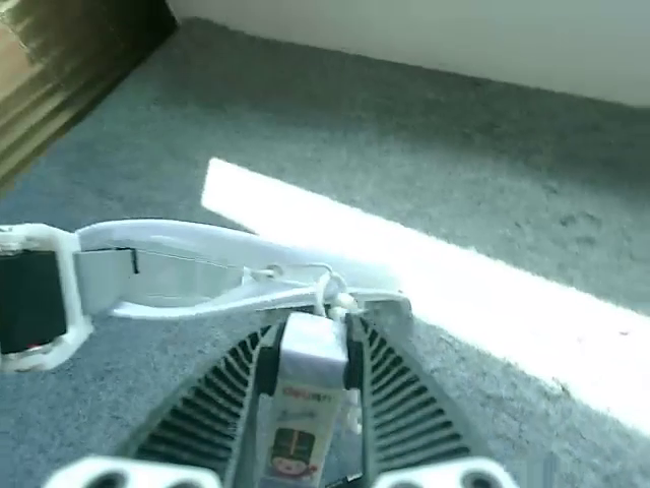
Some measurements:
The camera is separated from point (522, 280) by 350 millimetres.
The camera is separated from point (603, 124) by 406 millimetres.
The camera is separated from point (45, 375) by 400 millimetres.
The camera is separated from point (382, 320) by 361 millimetres.
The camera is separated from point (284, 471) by 133 millimetres.
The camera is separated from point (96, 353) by 402 millimetres.
